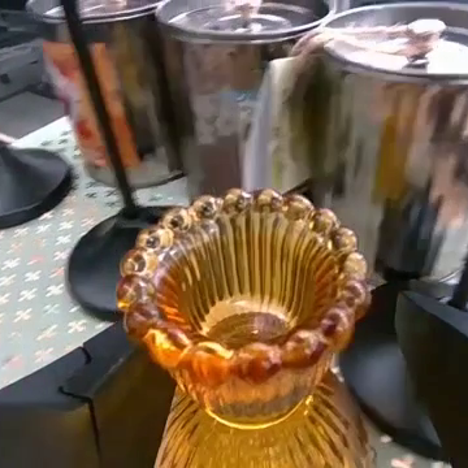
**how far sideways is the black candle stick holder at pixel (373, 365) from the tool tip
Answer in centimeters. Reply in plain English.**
The lateral shift required before the jaws line up with the black candle stick holder at pixel (373, 365) is 2.6cm to the right.

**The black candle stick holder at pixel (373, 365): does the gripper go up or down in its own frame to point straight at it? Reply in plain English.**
In the tool frame, the vertical direction toward the black candle stick holder at pixel (373, 365) is down.

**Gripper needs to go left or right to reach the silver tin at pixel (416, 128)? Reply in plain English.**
The silver tin at pixel (416, 128) lies to the gripper's right.

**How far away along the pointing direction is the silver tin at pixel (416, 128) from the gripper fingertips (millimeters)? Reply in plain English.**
In the pointing direction, the distance still to close between the jaws and the silver tin at pixel (416, 128) is 38mm.

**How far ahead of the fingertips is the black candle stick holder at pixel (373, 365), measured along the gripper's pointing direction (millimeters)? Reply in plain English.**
Along the tool axis, the black candle stick holder at pixel (373, 365) sits beyond the tool tip by 21mm.

